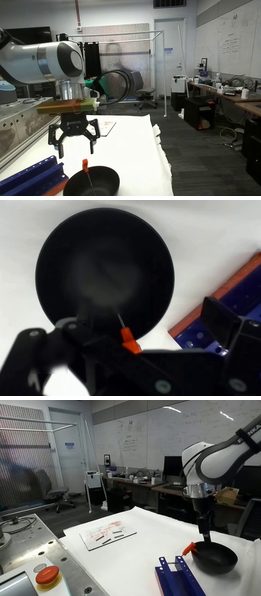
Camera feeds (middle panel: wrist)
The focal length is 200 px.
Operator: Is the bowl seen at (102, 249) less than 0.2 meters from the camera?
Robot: no
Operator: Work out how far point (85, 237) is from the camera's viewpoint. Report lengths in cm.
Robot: 29.5 centimeters
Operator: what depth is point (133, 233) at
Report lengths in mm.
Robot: 281 millimeters
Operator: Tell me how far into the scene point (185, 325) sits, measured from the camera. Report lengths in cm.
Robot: 32.4 centimeters
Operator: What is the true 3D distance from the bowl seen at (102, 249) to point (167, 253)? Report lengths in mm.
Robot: 110 millimeters
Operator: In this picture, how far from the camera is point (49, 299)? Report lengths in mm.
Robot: 271 millimeters
